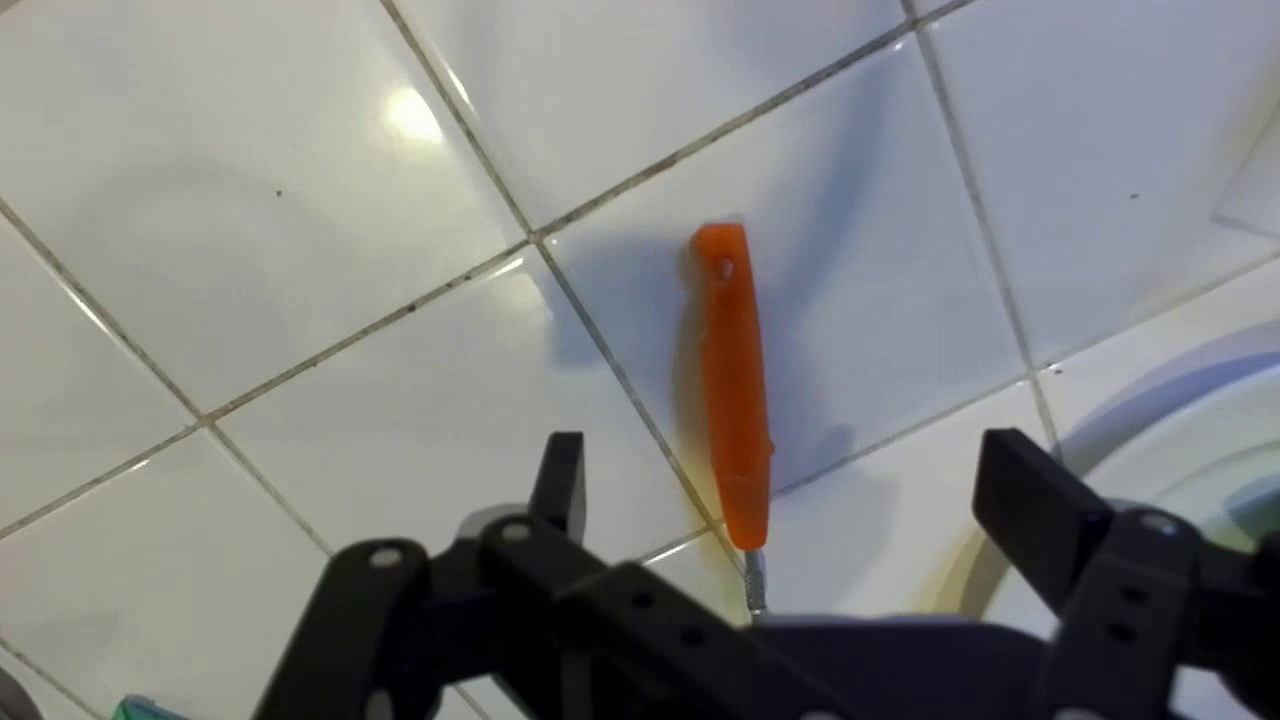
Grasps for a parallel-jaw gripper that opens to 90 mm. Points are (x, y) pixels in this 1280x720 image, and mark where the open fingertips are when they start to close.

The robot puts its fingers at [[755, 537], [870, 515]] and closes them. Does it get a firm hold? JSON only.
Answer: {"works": false, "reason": "finger_hits_object"}

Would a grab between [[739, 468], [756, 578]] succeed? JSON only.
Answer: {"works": false, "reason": "finger_hits_object"}

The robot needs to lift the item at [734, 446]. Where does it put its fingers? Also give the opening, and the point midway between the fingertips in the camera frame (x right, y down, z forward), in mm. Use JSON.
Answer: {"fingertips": [[686, 504], [803, 476]], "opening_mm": 39, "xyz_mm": [32, 41, 238]}

